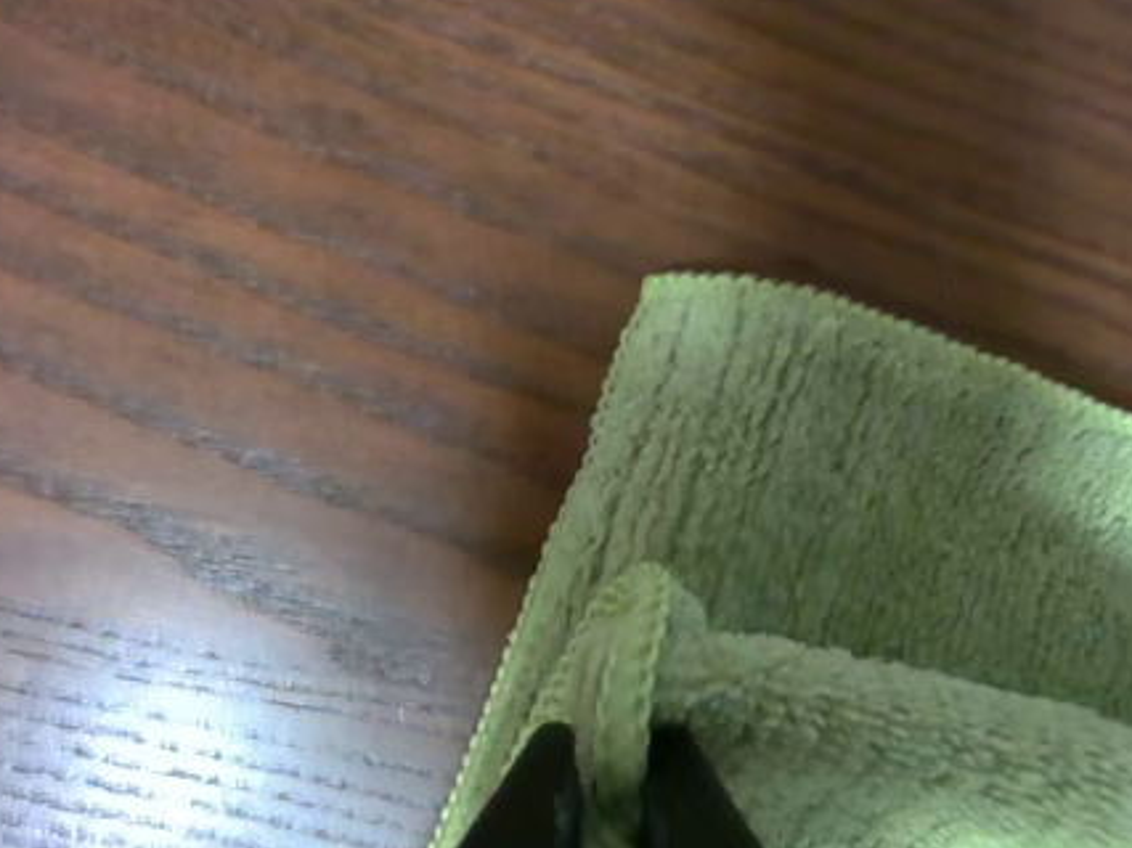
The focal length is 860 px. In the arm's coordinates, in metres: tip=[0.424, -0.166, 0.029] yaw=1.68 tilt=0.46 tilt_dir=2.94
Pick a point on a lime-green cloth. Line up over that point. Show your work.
Lime-green cloth: at (1035, 642)
Spot straight below the gripper: (593, 764)
Error right in the image ≈ 0.075 m
Error up in the image ≈ 0.005 m
Image right, in the arm's axes = (cos(yaw), sin(yaw)) = (cos(1.68), sin(1.68)) = (-0.109, 0.994)
Image up, in the arm's axes = (-sin(yaw), cos(yaw)) = (-0.994, -0.109)
Move = error right × image right + error up × image up = 0.075 × (-0.109, 0.994) + 0.005 × (-0.994, -0.109) = (-0.013, 0.074) m
Goal = tip + move = (0.424, -0.166) + (-0.013, 0.074) = (0.411, -0.092) m
Length of the move = √((-0.013)² + 0.074²) = 0.075 m
Lined up already (within 0.02 m)? 0.075 ≥ 0.02, so no
